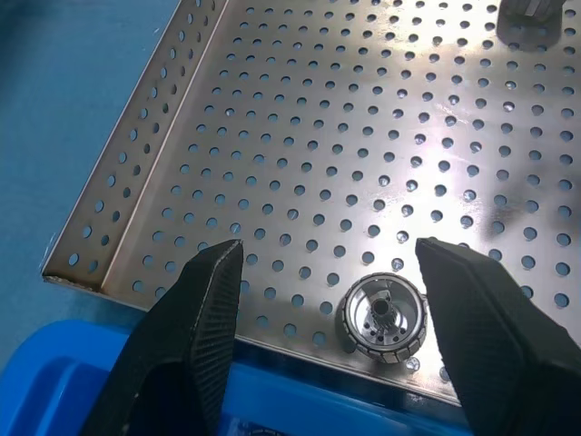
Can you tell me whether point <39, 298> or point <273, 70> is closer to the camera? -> point <39, 298>
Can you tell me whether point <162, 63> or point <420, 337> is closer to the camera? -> point <420, 337>
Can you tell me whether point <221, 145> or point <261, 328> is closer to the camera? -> point <261, 328>
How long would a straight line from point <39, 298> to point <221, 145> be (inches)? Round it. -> 6
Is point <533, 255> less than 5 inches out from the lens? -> No.
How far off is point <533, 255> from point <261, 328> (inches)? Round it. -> 6
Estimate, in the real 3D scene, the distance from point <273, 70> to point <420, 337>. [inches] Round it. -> 7
